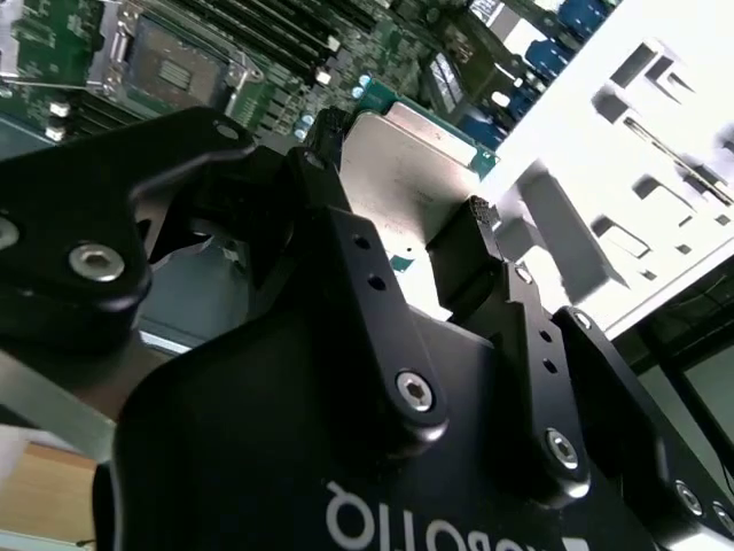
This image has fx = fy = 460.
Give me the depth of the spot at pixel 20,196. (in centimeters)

6.5 cm

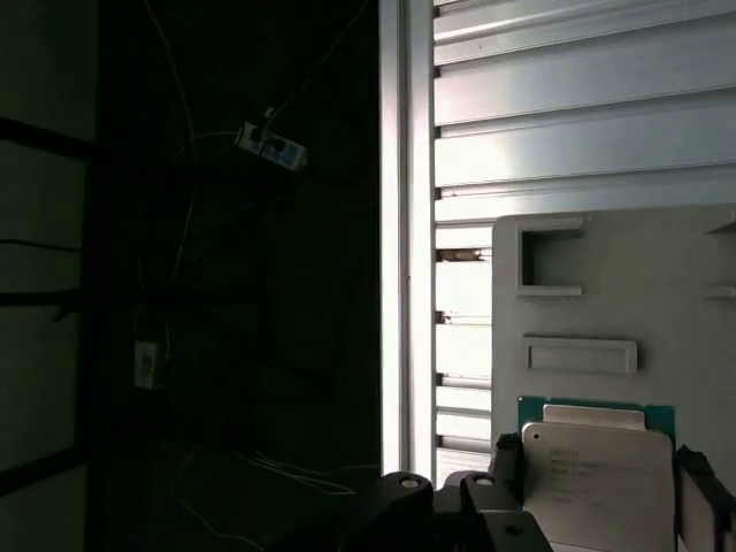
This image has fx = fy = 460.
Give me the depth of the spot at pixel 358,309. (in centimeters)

112.8 cm

